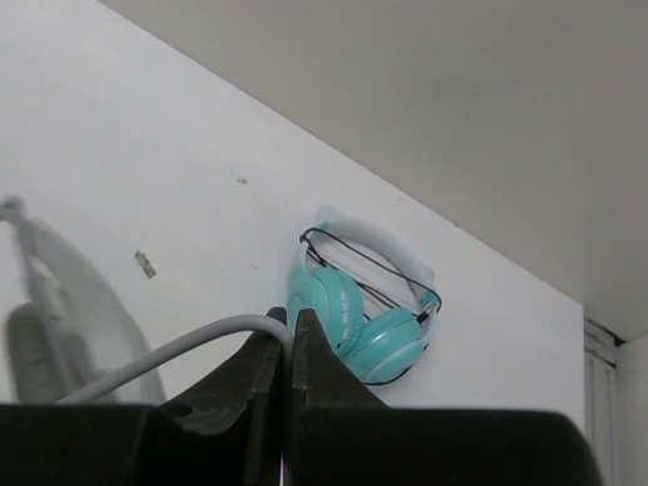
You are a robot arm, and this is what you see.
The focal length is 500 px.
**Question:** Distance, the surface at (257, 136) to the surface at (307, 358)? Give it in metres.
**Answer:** 0.575 metres

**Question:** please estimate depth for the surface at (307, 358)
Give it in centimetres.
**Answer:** 9.9 centimetres

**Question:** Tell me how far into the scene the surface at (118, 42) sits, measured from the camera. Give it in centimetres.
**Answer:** 63.1 centimetres

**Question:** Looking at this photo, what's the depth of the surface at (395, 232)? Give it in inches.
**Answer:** 25.9 inches

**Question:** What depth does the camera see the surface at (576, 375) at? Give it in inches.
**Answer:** 26.1 inches

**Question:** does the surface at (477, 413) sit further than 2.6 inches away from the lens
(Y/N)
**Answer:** N

